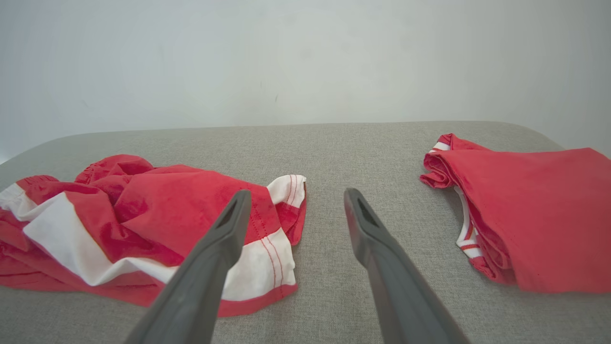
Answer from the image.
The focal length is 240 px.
Prompt: Distance of the spot at (x=114, y=76) from camera < 40 cm?
Response: no

Prompt: Need depth of the spot at (x=514, y=15) from the camera. I need it in centimetres.
Response: 42.7 cm

Prompt: Tell me the distance from the viewpoint to the spot at (x=252, y=86). I need it in centimetres.
Response: 57.3 cm

Prompt: Of the spot at (x=378, y=168) and the spot at (x=240, y=57), which one is farther from the camera?
Response: the spot at (x=240, y=57)

